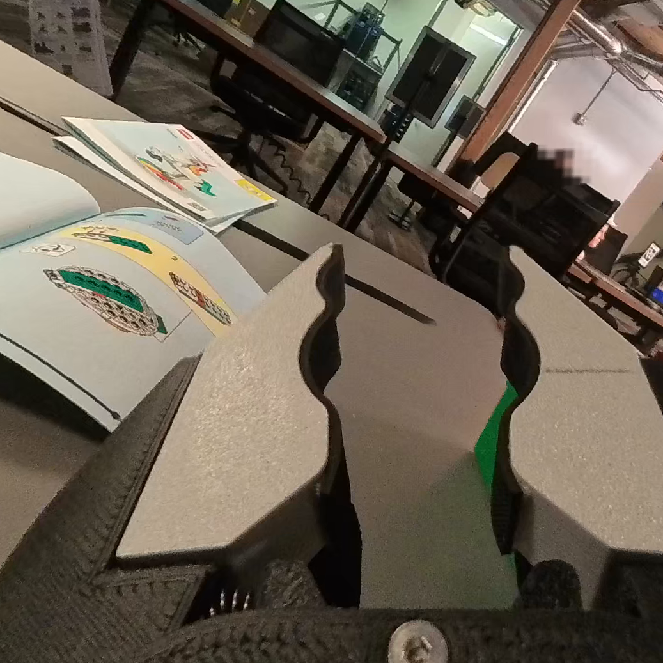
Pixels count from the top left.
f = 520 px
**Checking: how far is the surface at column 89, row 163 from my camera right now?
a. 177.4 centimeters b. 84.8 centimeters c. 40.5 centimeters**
c

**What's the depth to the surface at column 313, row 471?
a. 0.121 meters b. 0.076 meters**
b

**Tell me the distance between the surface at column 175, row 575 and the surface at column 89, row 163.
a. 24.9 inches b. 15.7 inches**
b

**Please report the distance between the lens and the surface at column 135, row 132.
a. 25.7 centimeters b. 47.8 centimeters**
b

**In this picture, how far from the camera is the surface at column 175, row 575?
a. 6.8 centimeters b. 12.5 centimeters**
a

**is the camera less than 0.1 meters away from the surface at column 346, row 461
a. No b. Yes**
a

